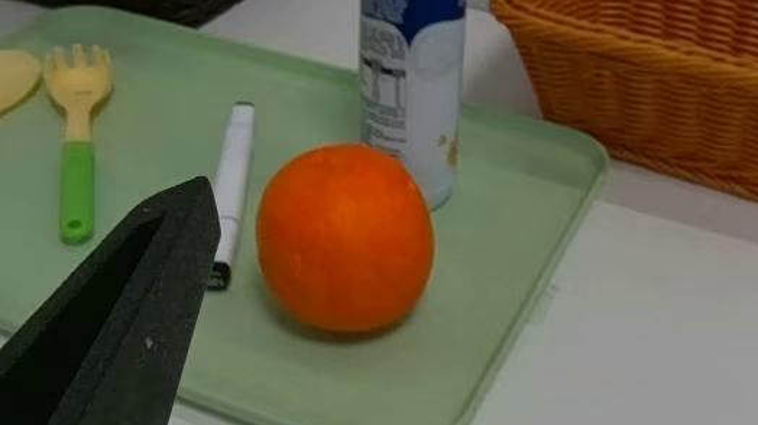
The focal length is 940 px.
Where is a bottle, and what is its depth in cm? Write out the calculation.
Location: (411, 19)
Edge pixels: (360, 18), (463, 19)
Apparent span = √((463 - 360)² + (19 - 18)²) = 103 px
Real span ≈ 4.6 cm
Distance from the camera = focal length · real span / apparent span = 940 · 4.6 / 103 = 42.0 cm
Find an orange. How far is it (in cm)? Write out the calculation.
Location: (342, 221)
Edge pixels: (335, 145), (356, 331)
Apparent span = √((356 - 335)² + (331 - 145)²) = 187 px
Real span ≈ 7.5 cm
Distance from the camera = focal length · real span / apparent span = 940 · 7.5 / 187 = 37.7 cm
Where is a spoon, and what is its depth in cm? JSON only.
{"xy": [0, 73], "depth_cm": 53.1}
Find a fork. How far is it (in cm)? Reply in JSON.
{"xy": [77, 80], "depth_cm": 52.7}
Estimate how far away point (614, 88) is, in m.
0.497
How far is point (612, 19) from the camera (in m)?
0.630
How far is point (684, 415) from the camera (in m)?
0.382
